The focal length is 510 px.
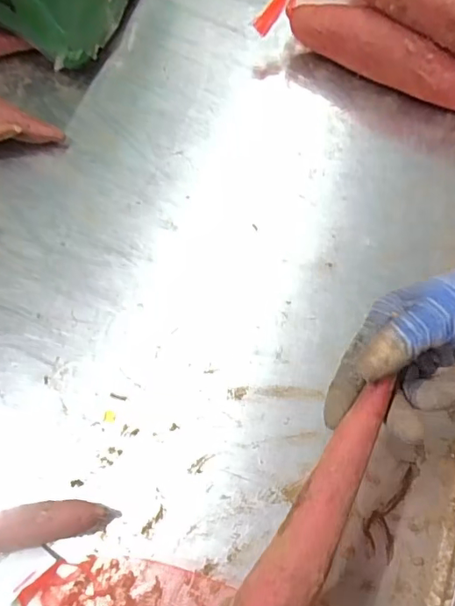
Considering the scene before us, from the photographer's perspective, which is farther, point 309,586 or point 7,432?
point 7,432

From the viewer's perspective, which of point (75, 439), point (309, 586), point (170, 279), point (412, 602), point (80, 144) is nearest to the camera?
point (309, 586)

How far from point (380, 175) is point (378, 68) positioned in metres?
0.105

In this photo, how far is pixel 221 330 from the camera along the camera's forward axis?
0.453 meters

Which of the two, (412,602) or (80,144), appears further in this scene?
(80,144)

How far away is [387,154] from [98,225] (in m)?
0.283

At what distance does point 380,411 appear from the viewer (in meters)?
0.298

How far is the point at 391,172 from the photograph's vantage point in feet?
1.654

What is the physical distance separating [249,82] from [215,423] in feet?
1.173

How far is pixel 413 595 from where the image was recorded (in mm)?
351

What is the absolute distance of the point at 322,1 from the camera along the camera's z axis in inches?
21.45

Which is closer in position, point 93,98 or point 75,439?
point 75,439

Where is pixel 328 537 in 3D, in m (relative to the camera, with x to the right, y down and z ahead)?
(0.056, 0.132, 0.266)

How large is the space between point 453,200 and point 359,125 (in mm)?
120

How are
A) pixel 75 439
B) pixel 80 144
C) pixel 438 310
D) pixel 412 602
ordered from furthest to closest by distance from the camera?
pixel 80 144, pixel 75 439, pixel 412 602, pixel 438 310

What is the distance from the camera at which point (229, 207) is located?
503mm

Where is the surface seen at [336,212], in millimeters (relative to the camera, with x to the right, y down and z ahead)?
(103, -79, 492)

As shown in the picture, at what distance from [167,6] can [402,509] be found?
22.26 inches

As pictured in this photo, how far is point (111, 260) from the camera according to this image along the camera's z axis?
488 mm

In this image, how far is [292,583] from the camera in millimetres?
251

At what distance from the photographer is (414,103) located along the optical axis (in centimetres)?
53.9

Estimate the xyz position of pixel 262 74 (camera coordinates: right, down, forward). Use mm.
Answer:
(40, -231, 580)

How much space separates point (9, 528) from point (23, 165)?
0.334 metres
